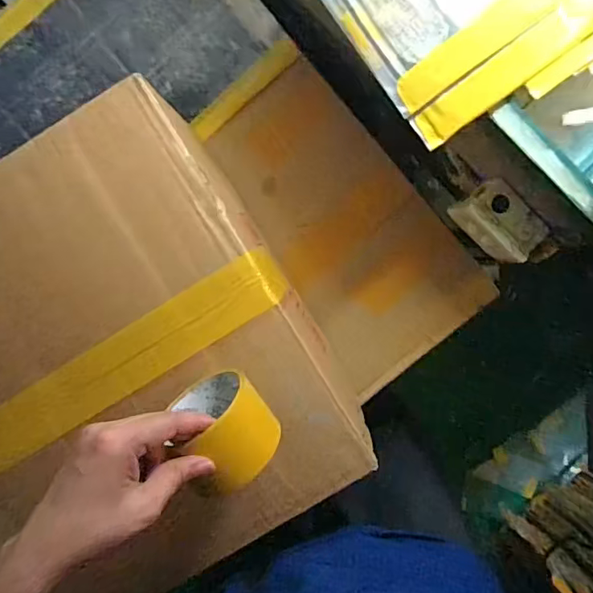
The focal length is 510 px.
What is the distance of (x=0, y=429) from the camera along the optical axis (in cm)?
50.4

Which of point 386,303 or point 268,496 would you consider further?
point 386,303

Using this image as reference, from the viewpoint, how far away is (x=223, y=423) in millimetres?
391

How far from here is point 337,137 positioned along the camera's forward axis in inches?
25.65

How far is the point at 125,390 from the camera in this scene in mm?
482

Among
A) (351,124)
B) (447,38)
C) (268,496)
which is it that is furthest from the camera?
(351,124)

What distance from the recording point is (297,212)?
670 mm

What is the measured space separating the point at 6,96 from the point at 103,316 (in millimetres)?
394

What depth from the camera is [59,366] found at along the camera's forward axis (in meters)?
0.491

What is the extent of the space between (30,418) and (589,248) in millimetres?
654

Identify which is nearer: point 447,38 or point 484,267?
point 447,38

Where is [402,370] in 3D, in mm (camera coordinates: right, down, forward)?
(146, 101, 696)

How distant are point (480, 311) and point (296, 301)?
0.255 meters

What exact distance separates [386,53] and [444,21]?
2.21 inches

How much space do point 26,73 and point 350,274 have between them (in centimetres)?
50.0

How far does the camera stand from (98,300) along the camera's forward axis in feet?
1.550

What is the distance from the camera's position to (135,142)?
0.449 meters

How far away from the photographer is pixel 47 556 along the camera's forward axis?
0.299 metres

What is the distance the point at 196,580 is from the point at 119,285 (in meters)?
0.282

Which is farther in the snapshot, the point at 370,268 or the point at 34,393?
the point at 370,268

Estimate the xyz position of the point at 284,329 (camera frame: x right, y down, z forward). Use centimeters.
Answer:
(-1.1, 3.0, 47.1)

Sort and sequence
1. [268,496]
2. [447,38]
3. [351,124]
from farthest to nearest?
[351,124]
[268,496]
[447,38]

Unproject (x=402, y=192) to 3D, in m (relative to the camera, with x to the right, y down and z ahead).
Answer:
(0.140, -0.137, 0.665)
